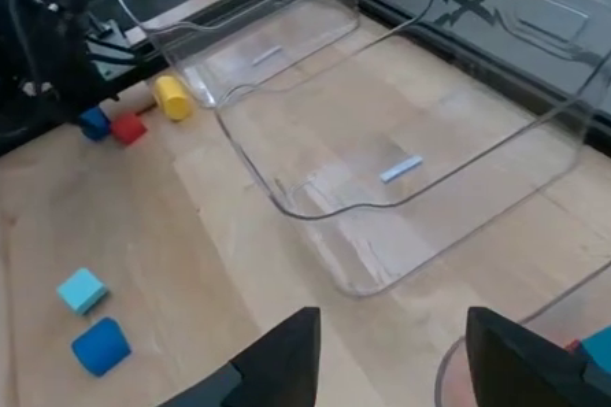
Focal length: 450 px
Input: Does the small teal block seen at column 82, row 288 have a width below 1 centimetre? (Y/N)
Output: N
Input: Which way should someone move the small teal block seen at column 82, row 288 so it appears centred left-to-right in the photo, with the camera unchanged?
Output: right
